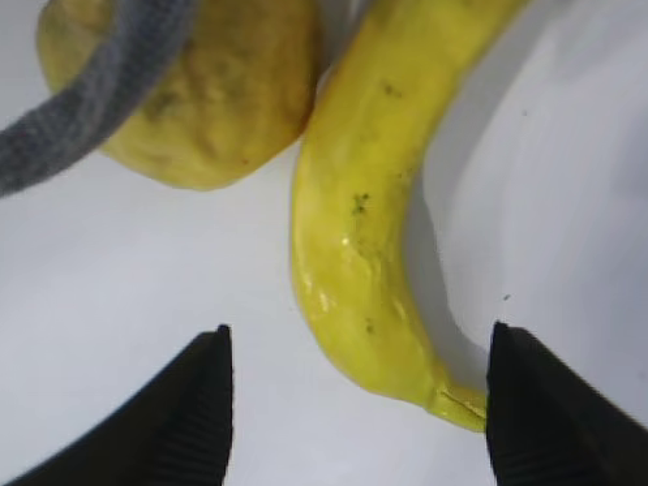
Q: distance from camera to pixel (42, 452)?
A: 0.255 metres
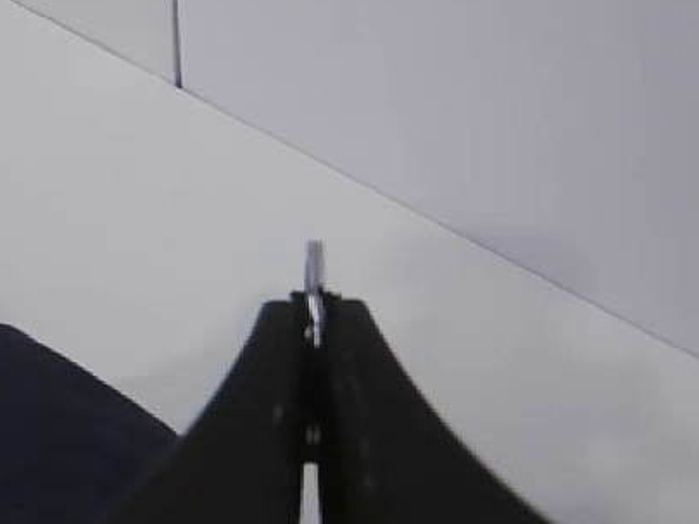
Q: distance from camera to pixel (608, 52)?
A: 0.387 metres
